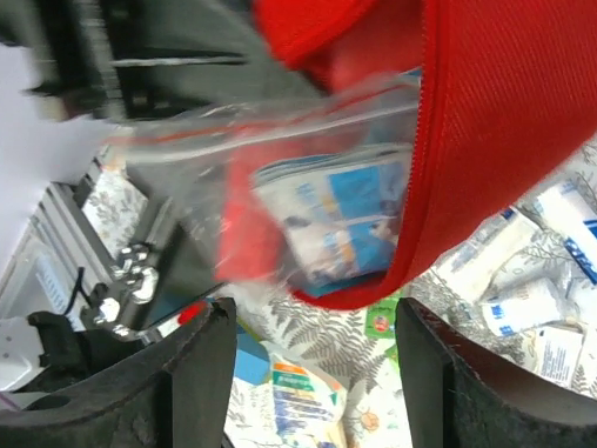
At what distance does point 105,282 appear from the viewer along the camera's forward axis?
71.3 centimetres

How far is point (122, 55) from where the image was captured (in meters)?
0.18

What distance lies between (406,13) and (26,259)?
2.809 ft

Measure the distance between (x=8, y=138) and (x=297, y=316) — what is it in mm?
506

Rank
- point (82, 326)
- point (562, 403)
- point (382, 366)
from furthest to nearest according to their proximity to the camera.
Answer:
point (82, 326) → point (382, 366) → point (562, 403)

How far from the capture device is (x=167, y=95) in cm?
19.7

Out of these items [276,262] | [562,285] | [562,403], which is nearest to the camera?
[562,403]

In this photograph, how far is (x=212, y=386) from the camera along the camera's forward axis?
11.8 cm

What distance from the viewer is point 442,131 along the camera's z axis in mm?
130

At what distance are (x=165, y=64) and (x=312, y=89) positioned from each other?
5.5 centimetres

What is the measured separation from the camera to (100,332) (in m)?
0.65

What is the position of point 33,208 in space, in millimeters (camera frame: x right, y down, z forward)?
(-427, -24, 836)

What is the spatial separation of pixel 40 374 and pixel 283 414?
269 mm

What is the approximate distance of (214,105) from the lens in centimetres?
18.9

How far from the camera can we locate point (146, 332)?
0.35 metres

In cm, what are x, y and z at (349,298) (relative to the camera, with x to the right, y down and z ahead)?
(2.1, 3.1, 21.0)

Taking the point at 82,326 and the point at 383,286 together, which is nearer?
the point at 383,286

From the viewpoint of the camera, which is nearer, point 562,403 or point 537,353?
point 562,403

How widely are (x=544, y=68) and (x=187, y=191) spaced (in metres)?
0.12

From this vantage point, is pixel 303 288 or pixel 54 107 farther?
pixel 303 288

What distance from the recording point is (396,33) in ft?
0.47

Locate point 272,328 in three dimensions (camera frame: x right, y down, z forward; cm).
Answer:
(-2.8, 11.2, 54.2)

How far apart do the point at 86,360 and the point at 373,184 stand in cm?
53.5
